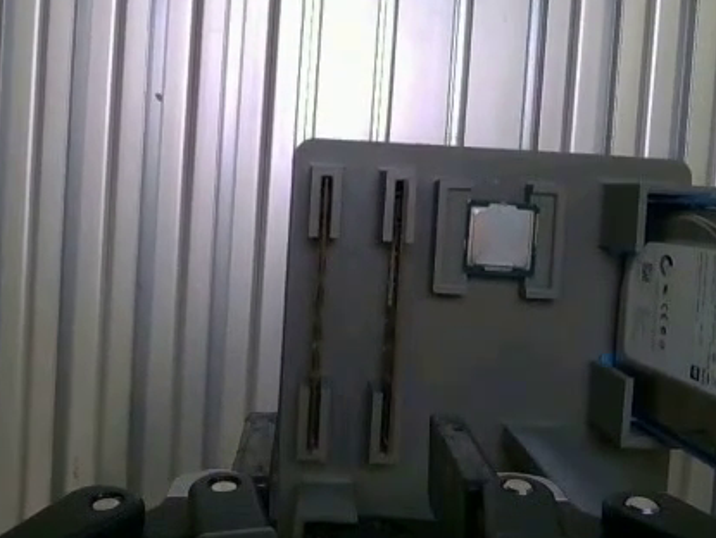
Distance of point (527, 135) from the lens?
The z-distance from the camera to point (527, 135) is 14.2 in.
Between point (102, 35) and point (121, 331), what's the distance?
The 3D distance between point (102, 35) and point (121, 331) comes to 6.1 in.
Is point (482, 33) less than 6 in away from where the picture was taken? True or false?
false
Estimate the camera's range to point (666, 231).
Looking through the camera, point (666, 231) is about 12.6 in away.
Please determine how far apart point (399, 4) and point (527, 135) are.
The actual distance between point (399, 4) and point (527, 135) is close to 3.8 in.
